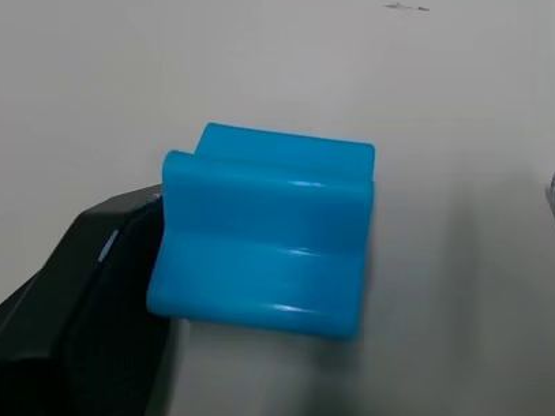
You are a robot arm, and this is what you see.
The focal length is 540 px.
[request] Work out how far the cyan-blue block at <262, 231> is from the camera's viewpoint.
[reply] I'd estimate 79 mm.
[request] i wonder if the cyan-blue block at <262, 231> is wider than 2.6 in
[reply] no
